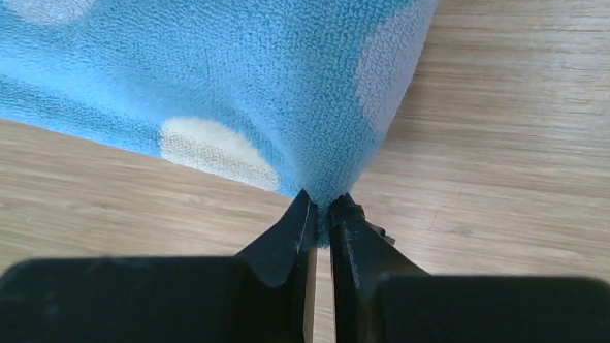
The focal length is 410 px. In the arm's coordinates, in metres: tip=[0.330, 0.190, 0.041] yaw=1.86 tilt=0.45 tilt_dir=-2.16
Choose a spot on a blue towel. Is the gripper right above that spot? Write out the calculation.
Blue towel: at (232, 39)
Where the gripper would land: (344, 160)
Offset right in the image ~ -0.030 m
Offset up in the image ~ 0.056 m
Image right, in the arm's axes = (cos(yaw), sin(yaw)) = (cos(1.86), sin(1.86)) = (-0.285, 0.958)
Image up, in the arm's axes = (-sin(yaw), cos(yaw)) = (-0.958, -0.285)
Move = offset right * image right + offset up * image up = -0.030 * (-0.285, 0.958) + 0.056 * (-0.958, -0.285) = (-0.045, -0.045) m
New position = tip + move = (0.330, 0.190) + (-0.045, -0.045) = (0.285, 0.145) m
Length of the move = sqrt((-0.045)**2 + (-0.045)**2) = 0.064 m
Lined up (within 0.02 m)? 0.064 >= 0.02, so no
